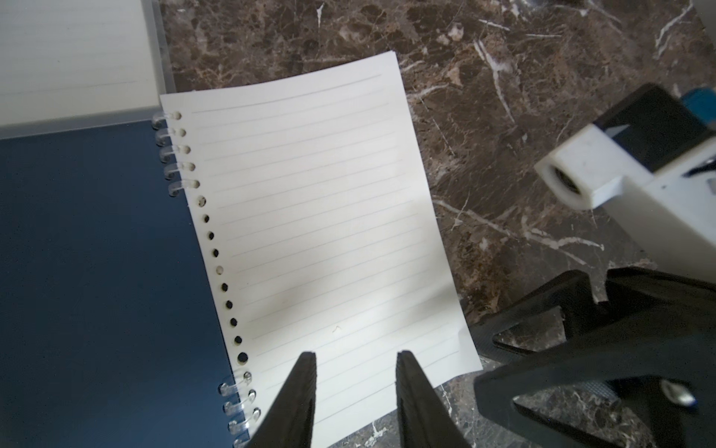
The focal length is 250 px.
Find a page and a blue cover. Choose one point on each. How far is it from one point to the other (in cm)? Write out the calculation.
Page: pixel (311, 206), depth: about 16.3 cm
Blue cover: pixel (115, 363), depth: about 13.3 cm
Difference across the image: about 12.8 cm
Depth difference = 16.3 - 13.3 = 3.0 cm
Total distance = sqrt(difference across the image^2 + depth difference^2) = sqrt(12.8^2 + 3.0^2) = 13.1 cm
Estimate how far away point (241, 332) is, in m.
0.15
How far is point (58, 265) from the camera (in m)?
0.13
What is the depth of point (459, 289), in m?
0.18
